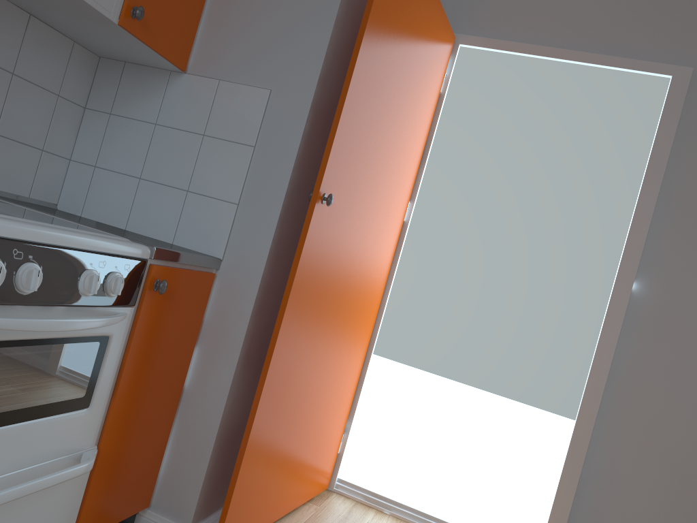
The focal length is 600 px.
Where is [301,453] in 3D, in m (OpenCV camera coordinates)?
(-0.10, 0.72, 2.20)

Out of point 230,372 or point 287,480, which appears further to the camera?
point 287,480

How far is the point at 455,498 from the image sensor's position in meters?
6.35

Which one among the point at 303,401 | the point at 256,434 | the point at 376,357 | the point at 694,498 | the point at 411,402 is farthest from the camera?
the point at 376,357

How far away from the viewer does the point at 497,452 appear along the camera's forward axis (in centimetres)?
894

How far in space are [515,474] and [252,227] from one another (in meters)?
7.35

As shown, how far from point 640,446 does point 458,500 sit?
14.5 feet

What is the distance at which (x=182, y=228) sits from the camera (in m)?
1.92

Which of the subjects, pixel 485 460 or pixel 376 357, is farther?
pixel 376 357

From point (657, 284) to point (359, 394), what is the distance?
1268 mm

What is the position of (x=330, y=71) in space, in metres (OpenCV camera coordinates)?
(0.00, -0.58, 1.91)

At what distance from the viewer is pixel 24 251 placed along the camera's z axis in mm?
1137

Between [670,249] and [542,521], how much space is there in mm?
5077

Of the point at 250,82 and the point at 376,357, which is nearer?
the point at 250,82

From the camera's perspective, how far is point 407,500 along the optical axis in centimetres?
591

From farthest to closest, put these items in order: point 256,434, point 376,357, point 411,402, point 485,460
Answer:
point 376,357, point 411,402, point 485,460, point 256,434

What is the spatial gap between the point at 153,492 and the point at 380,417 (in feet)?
24.7

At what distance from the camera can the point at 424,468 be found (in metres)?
7.12

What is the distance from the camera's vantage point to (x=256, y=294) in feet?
6.01

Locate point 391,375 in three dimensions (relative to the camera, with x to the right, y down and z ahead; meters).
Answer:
(1.34, 2.66, 13.27)

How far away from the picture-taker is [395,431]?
8.47 meters

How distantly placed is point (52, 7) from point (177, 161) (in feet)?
1.81

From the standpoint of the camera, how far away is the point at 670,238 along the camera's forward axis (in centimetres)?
233
